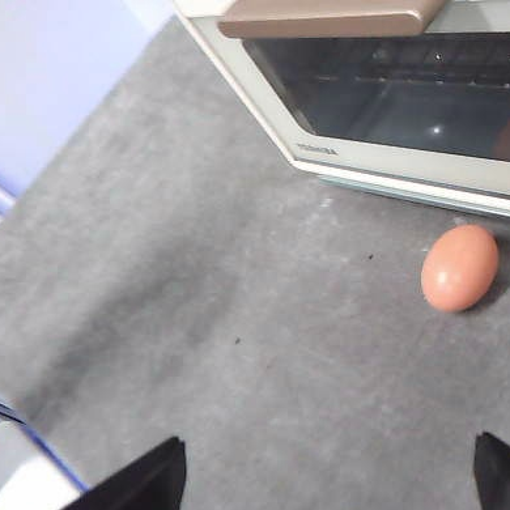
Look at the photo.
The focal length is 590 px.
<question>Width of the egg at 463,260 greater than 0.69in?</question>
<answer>yep</answer>
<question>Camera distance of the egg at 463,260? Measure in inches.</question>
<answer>Roughly 13.9in from the viewpoint.</answer>
